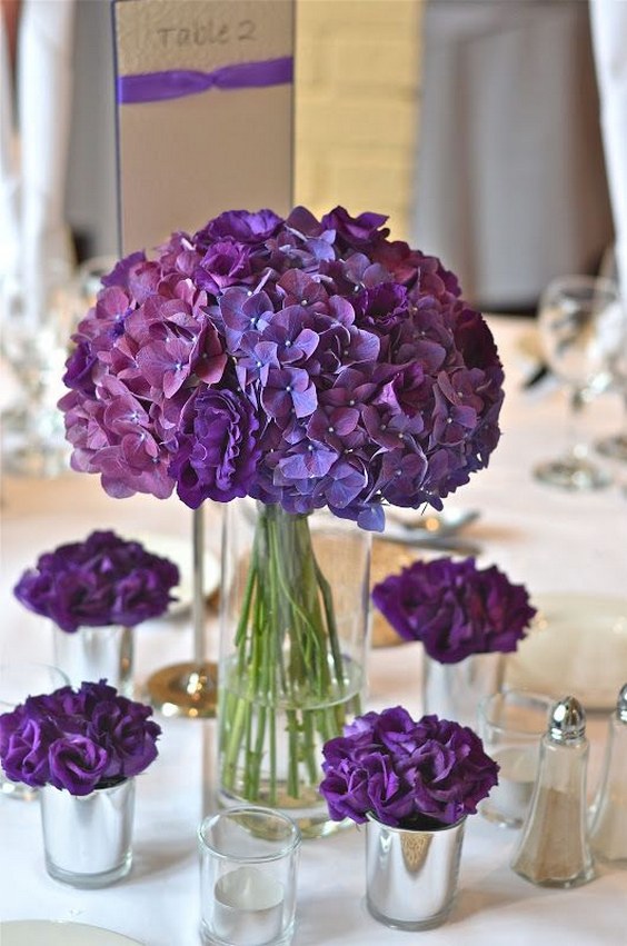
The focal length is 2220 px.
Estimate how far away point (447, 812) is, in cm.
114.3
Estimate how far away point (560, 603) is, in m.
1.535
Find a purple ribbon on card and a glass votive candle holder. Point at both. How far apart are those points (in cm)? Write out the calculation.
Purple ribbon on card: at (202, 80), depth ≈ 140.8 cm
Glass votive candle holder: at (513, 750), depth ≈ 128.4 cm
Difference in the image plane ≈ 45.1 cm
Depth difference = 140.8 - 128.4 = 12.4 cm
Straight-line distance = √(difference in the image plane² + depth difference²) = √(45.1² + 12.4²) = 46.8 cm
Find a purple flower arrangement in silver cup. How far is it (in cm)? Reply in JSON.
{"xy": [405, 770], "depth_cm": 115.3}
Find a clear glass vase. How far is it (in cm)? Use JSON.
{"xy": [288, 654], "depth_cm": 125.0}
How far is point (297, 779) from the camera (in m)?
1.259
